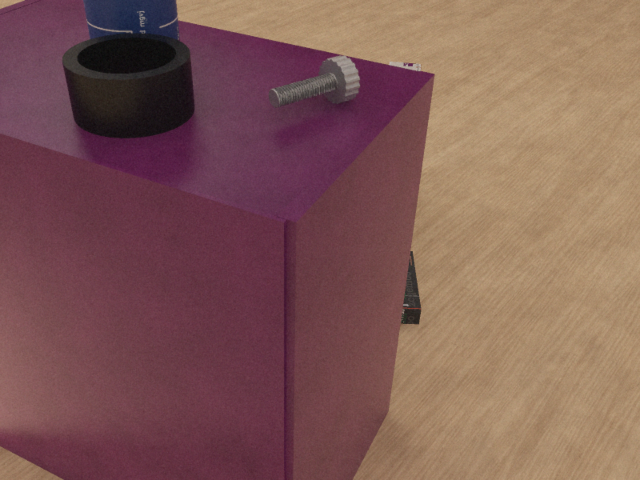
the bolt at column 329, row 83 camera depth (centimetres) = 56.9
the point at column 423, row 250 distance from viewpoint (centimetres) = 123.7
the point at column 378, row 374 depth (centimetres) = 80.5
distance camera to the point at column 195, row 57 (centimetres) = 66.4
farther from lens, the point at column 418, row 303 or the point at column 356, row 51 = point at column 356, row 51
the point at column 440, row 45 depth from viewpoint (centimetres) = 208.2
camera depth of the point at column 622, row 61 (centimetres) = 202.2
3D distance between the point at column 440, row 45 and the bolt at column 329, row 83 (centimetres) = 162.3
